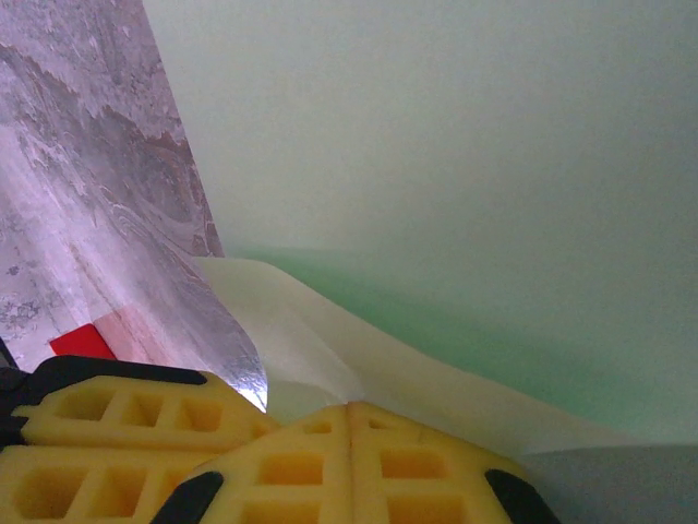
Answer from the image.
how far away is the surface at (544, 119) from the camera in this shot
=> 0.043 m
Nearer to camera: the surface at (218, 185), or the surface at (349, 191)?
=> the surface at (349, 191)
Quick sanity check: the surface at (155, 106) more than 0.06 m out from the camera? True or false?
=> true
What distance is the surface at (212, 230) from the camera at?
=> 0.107 m
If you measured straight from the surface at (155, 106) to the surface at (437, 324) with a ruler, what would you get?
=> 0.084 m
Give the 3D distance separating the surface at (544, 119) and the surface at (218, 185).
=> 0.072 m
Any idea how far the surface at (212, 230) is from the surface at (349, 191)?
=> 0.053 m
